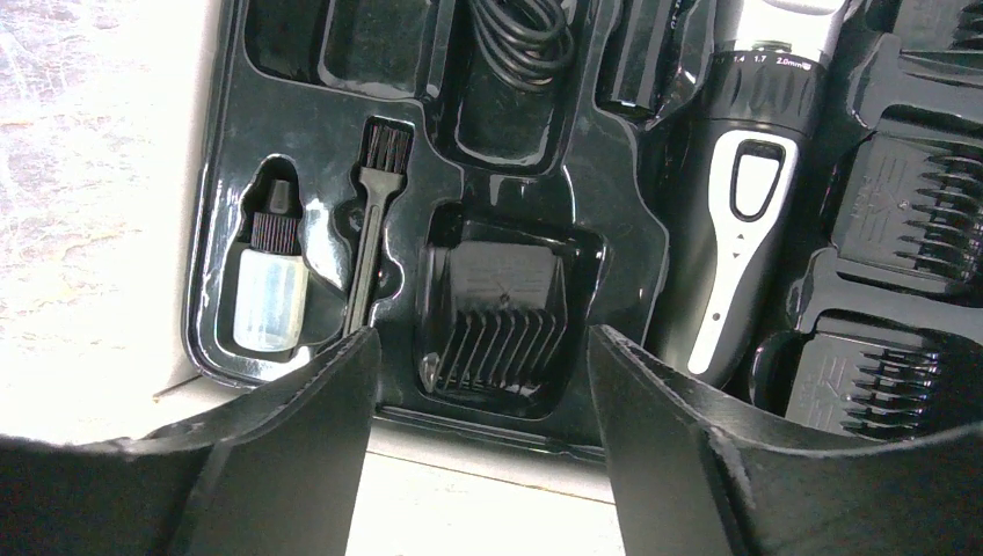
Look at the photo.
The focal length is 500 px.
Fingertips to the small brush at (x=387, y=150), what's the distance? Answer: Approximately 63 millimetres.
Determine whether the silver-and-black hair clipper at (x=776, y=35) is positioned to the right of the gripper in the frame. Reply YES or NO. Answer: YES
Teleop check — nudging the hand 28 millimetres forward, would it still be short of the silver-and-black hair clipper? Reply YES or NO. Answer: YES
